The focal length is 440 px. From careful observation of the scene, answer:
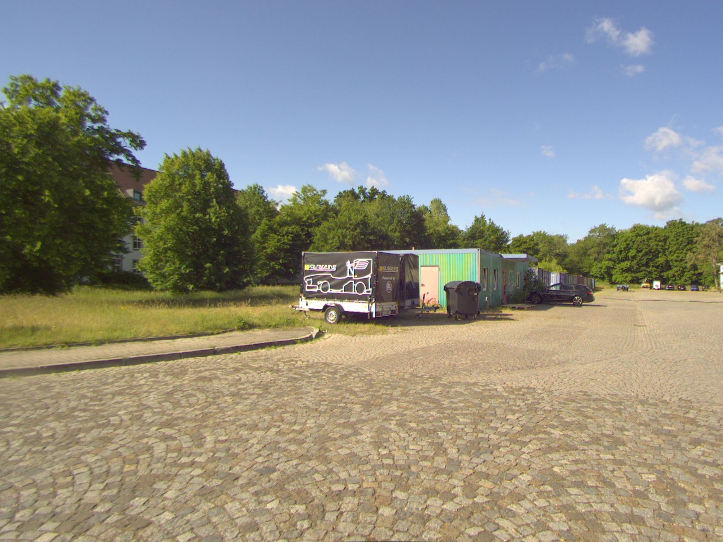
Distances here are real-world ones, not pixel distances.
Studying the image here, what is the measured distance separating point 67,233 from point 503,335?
72.3ft

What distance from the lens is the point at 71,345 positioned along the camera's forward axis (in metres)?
9.64

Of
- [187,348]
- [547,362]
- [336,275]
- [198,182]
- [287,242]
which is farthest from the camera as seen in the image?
[287,242]

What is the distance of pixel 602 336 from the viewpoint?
463 inches

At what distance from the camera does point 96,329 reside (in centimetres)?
1043

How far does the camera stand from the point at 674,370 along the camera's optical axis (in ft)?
23.8

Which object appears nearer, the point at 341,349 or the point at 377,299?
the point at 341,349

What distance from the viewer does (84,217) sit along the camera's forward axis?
2354 centimetres

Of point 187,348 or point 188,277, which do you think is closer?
point 187,348

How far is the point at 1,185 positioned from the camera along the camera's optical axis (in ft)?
69.9

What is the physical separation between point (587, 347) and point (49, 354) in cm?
1097

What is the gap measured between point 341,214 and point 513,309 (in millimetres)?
30970

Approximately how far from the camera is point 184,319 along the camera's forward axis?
463 inches

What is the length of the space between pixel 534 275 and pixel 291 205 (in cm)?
4959

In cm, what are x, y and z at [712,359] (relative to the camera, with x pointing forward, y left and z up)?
(812, -675, -164)

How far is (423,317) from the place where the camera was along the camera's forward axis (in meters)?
16.0

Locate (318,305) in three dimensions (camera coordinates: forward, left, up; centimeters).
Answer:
(1580, 150, -117)

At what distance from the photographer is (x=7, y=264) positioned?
24580 mm

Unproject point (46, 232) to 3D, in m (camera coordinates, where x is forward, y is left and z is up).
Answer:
(21.77, 14.62, 1.73)

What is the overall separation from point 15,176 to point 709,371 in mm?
26606

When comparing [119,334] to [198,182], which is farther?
[198,182]

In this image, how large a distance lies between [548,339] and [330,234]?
38.6 metres

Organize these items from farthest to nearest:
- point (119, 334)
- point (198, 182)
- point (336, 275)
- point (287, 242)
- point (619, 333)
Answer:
point (287, 242)
point (198, 182)
point (336, 275)
point (619, 333)
point (119, 334)
